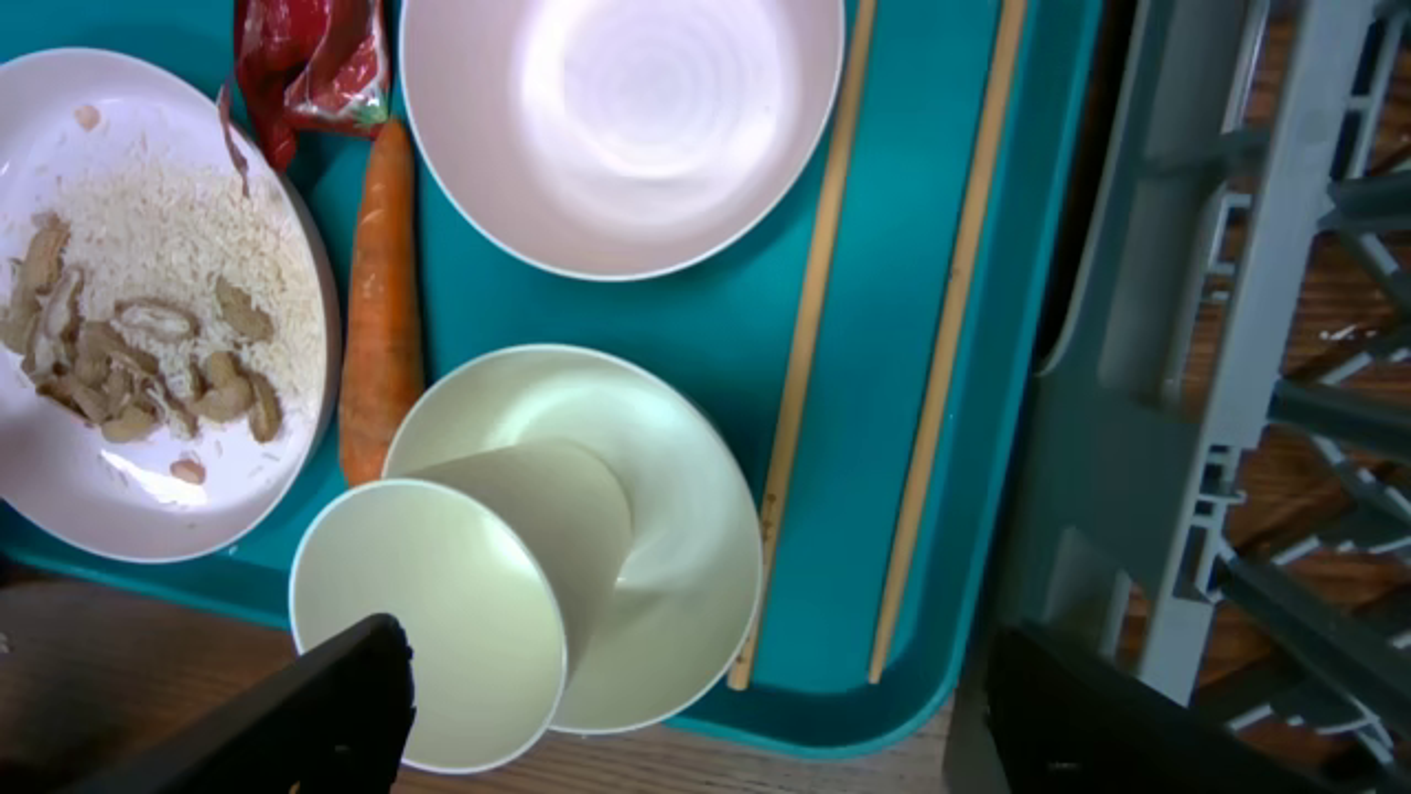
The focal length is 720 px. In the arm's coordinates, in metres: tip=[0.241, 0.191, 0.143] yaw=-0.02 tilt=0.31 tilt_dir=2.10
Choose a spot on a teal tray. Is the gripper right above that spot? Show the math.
Teal tray: at (702, 320)
Going straight down, the gripper lands at: (774, 429)
Gap right in the picture ≈ -0.025 m
Gap up in the picture ≈ 0.035 m
Picture right, in the arm's axes = (cos(yaw), sin(yaw)) = (cos(-0.02), sin(-0.02)) = (1.000, -0.020)
Picture up, in the arm's axes = (-sin(yaw), cos(yaw)) = (0.020, 1.000)
Move = gap right × picture right + gap up × picture up = -0.025 × (1.000, -0.020) + 0.035 × (0.020, 1.000) = (-0.024, 0.036) m
Target = tip + move = (0.241, 0.191) + (-0.024, 0.036) = (0.217, 0.227) m
Distance to move = √((-0.024)² + 0.036²) = 0.043 m
Lined up (within 0.02 m)? 0.043 ≥ 0.02, so no
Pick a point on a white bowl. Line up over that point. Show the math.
White bowl: at (620, 117)
Going straight down, the gripper lands at: (774, 429)
Gap right in the picture ≈ -0.051 m
Gap up in the picture ≈ 0.099 m
Picture right, in the arm's axes = (cos(yaw), sin(yaw)) = (cos(-0.02), sin(-0.02)) = (1.000, -0.020)
Picture up, in the arm's axes = (-sin(yaw), cos(yaw)) = (0.020, 1.000)
Move = gap right × picture right + gap up × picture up = -0.051 × (1.000, -0.020) + 0.099 × (0.020, 1.000) = (-0.049, 0.100) m
Target = tip + move = (0.241, 0.191) + (-0.049, 0.100) = (0.192, 0.291) m
Distance to move = √((-0.049)² + 0.100²) = 0.111 m
Lined up to begin with (within 0.02 m)? 0.111 ≥ 0.02, so no
